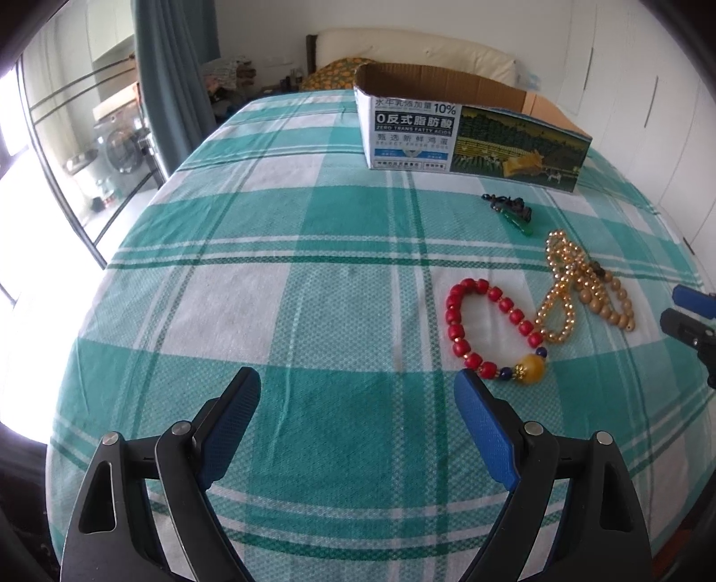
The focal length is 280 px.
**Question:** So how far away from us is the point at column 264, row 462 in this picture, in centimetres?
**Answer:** 11.0

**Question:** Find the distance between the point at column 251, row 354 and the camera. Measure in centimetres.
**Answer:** 14.4

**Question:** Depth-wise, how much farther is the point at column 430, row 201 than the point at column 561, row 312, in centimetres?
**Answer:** 7.2

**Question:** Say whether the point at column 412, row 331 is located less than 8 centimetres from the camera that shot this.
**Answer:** no

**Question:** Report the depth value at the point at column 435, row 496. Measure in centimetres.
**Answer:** 10.0

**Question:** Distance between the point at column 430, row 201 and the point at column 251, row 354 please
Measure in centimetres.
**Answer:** 19.0

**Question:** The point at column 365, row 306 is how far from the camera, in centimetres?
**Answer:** 16.3

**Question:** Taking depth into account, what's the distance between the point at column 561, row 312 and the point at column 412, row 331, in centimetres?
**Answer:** 11.5

